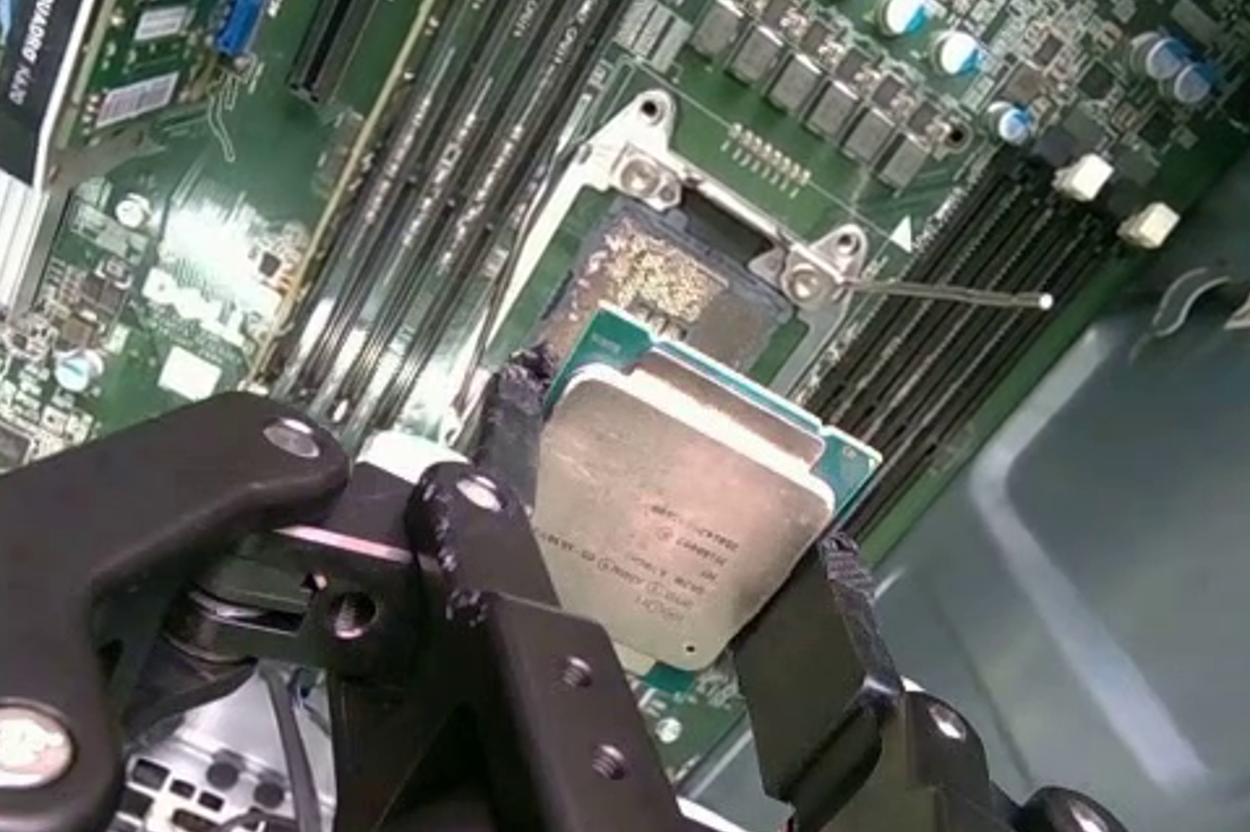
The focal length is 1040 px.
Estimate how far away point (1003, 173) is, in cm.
23.3
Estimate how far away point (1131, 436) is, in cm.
23.2
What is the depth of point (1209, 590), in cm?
19.1
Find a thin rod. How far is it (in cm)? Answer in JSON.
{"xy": [948, 290], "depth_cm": 24.6}
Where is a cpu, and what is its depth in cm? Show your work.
Location: (692, 468)
Edge pixels: (542, 427), (790, 573)
Size in the image = √((790 − 542)² + (573 − 427)²) = 288 px
Actual size ≈ 4.2 cm
Depth = focal length × actual size / size in the image = 1040 × 4.2 / 288 = 15.2 cm
